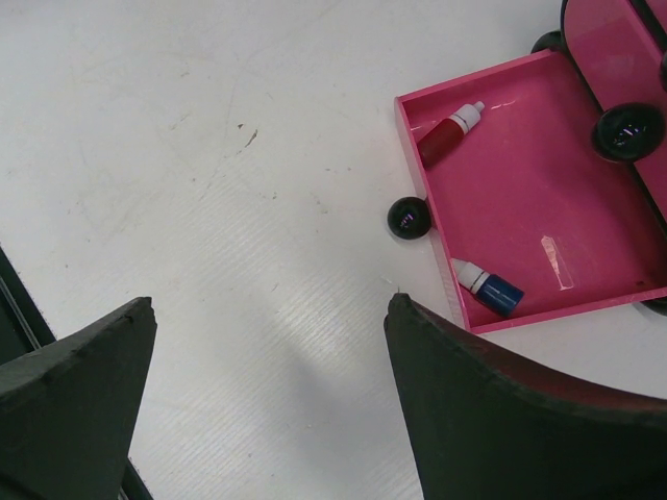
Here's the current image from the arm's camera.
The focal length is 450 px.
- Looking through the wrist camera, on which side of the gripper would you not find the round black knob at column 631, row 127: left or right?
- left
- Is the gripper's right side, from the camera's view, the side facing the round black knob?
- yes
